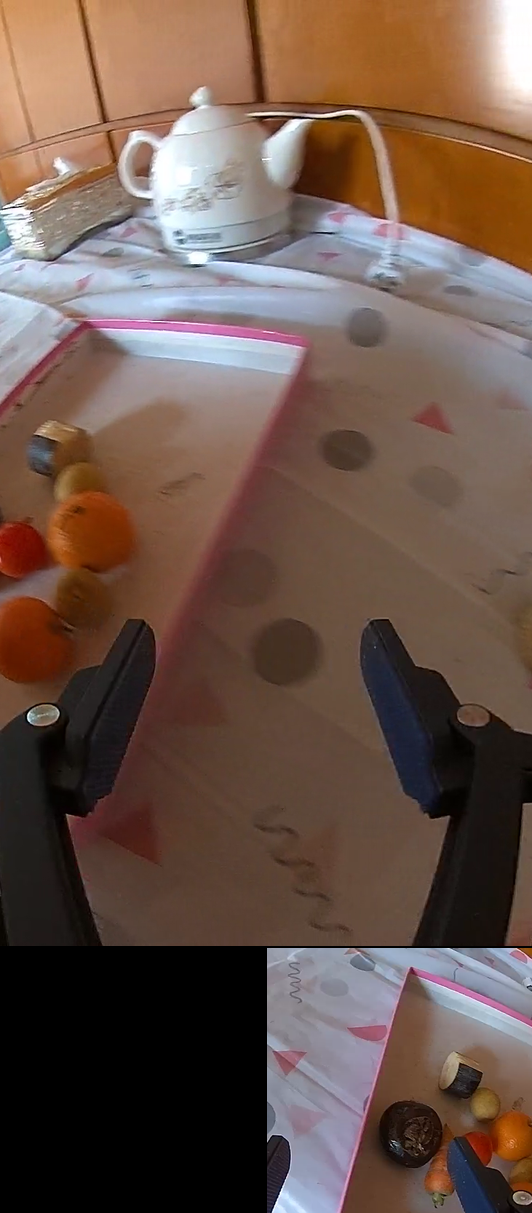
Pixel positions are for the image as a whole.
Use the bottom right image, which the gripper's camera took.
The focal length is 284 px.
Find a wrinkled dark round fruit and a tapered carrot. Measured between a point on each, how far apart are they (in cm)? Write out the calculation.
Wrinkled dark round fruit: pixel (410, 1133), depth ~ 17.2 cm
Tapered carrot: pixel (439, 1174), depth ~ 16.4 cm
Offset in the image plane ~ 3.2 cm
Depth offset = 17.2 - 16.4 = 0.8 cm
Total distance = sqrt(offset in the image plane**2 + depth offset**2) = sqrt(3.2**2 + 0.8**2) = 3.3 cm
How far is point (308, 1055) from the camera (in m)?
0.22
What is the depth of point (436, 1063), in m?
0.25
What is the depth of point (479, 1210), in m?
0.07
